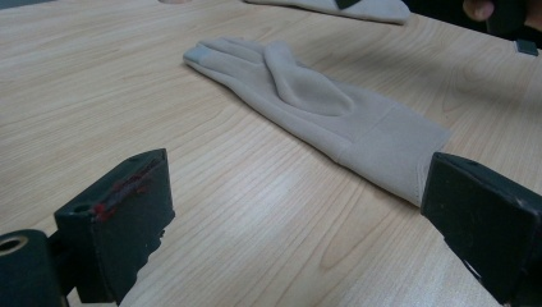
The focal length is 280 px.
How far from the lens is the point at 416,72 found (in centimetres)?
28.7

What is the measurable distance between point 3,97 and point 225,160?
18.7cm

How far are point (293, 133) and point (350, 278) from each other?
0.349 ft

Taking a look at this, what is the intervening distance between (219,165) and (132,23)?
263mm

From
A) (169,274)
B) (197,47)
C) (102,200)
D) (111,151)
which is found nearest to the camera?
(102,200)

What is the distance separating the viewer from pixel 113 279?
0.206ft

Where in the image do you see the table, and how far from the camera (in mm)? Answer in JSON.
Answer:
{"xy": [96, 96], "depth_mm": 223}

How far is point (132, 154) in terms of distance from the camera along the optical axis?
0.590ft

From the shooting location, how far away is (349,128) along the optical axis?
21.2cm

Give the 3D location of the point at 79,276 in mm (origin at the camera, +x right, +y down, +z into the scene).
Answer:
(-42, 27, 61)

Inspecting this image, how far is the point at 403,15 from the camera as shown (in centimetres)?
38.9

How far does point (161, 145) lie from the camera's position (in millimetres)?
187

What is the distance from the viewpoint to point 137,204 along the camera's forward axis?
71mm

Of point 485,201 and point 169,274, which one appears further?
point 169,274

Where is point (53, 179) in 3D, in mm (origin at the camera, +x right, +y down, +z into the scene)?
(-128, 15, 162)

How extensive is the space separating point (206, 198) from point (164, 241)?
0.032 metres

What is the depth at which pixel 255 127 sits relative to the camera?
0.207 meters

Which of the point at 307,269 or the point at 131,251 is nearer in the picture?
the point at 131,251
